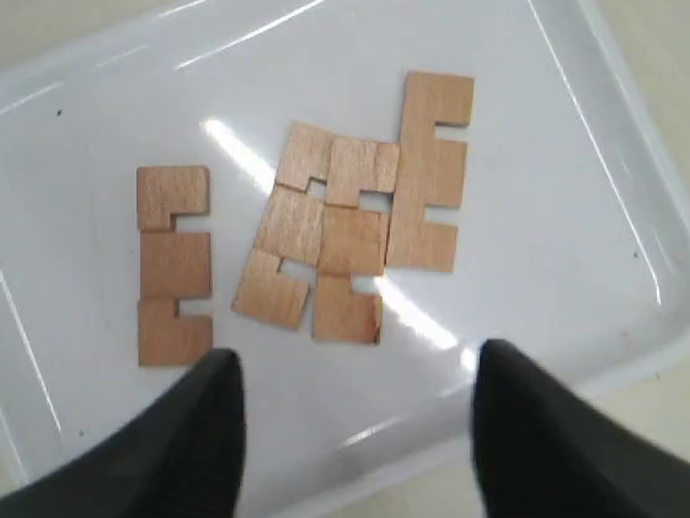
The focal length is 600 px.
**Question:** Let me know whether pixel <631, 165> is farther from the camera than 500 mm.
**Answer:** no

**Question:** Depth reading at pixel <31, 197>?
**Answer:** The z-distance from the camera to pixel <31, 197> is 230 mm.

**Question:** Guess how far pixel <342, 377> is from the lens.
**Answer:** The image puts pixel <342, 377> at a depth of 232 mm.

